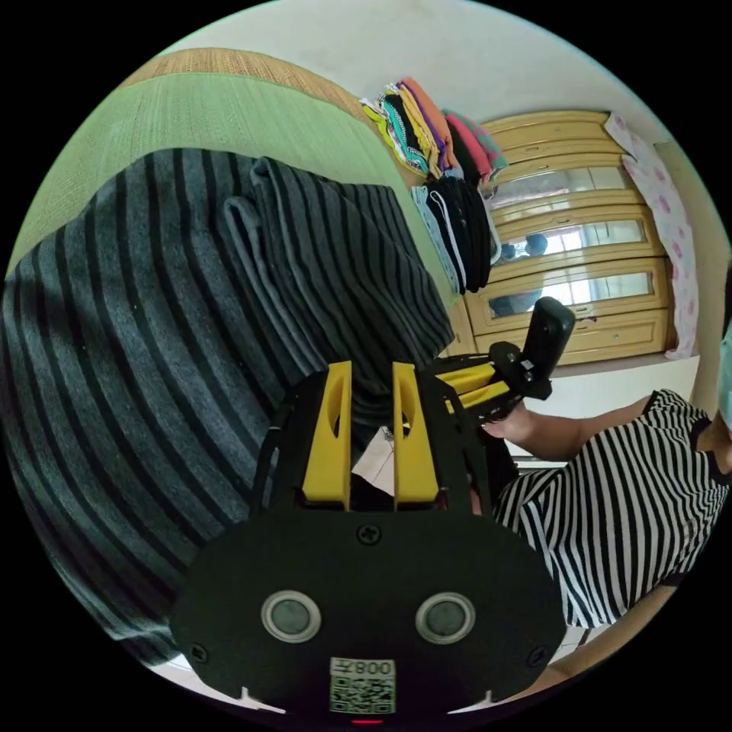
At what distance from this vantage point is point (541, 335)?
163 mm

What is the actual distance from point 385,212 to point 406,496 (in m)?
0.350

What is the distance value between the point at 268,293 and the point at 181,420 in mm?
120

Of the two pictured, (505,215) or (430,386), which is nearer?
(430,386)

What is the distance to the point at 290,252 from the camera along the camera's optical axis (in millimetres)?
173

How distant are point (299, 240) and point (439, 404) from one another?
0.627ft

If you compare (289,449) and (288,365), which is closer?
(289,449)

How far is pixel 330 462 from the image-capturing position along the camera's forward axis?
0.235 ft

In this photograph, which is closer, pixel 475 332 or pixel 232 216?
pixel 232 216

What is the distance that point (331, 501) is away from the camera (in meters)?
0.062

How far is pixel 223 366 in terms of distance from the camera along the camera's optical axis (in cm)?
13.2

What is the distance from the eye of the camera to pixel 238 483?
0.128m

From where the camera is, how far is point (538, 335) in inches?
6.58

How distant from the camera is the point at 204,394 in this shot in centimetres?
12.1

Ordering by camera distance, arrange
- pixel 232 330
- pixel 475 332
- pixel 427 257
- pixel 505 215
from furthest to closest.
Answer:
pixel 475 332 > pixel 505 215 > pixel 427 257 > pixel 232 330

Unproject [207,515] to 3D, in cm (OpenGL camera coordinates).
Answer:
(-11.6, -10.0, -10.4)

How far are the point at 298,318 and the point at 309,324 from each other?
0.013 meters

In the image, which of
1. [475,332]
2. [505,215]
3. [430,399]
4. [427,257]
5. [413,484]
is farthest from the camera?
[475,332]

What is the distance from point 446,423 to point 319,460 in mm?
53

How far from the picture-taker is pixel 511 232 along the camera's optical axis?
1.035m

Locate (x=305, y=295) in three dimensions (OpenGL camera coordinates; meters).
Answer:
(-0.061, 0.074, -0.188)

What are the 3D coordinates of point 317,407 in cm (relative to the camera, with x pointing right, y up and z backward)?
(-2.3, -1.5, -9.2)

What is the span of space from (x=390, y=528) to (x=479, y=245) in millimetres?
787
